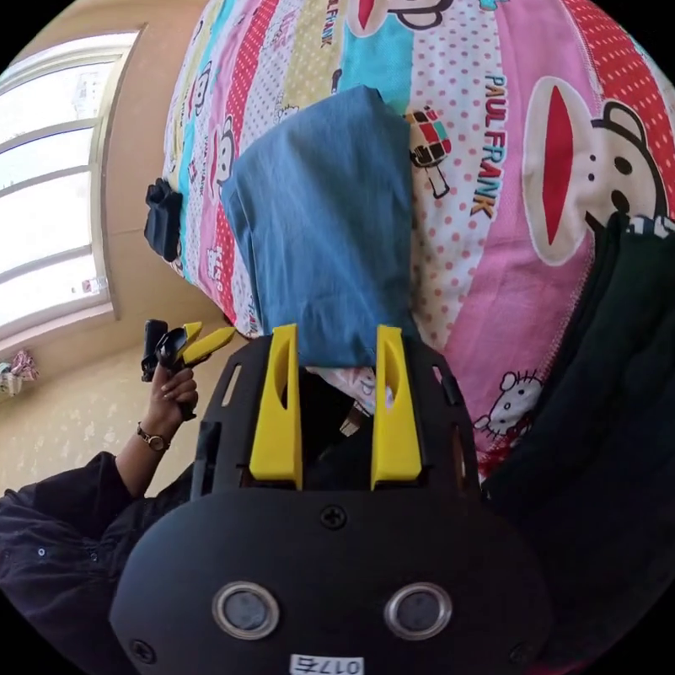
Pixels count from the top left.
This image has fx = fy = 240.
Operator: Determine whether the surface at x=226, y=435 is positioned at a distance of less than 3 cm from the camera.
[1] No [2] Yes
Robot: 1
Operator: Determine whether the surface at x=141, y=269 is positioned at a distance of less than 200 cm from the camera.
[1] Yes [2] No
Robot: 1
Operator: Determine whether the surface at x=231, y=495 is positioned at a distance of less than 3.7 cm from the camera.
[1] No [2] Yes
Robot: 1
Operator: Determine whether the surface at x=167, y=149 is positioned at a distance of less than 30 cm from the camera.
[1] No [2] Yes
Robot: 1
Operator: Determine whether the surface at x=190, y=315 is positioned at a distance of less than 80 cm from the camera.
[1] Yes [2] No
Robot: 2
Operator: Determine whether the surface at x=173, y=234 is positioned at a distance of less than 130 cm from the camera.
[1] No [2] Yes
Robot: 2
